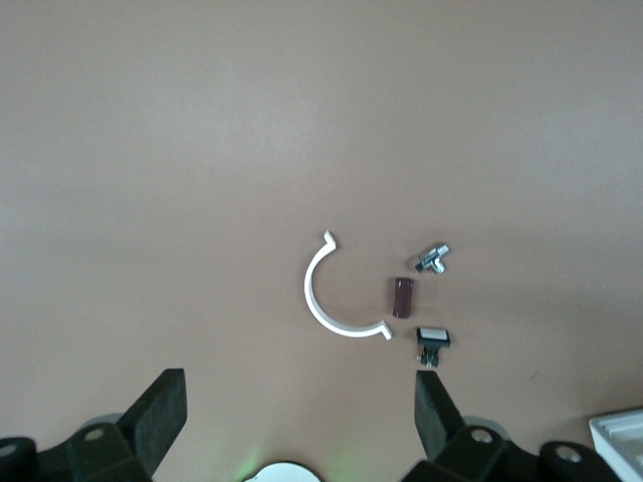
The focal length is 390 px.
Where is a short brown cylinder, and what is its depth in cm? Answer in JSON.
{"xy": [403, 283], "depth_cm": 60.6}
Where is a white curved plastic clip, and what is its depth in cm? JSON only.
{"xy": [356, 331], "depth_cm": 63.5}
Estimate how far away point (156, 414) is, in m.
0.125
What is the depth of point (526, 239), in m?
0.592
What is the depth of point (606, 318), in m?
0.599
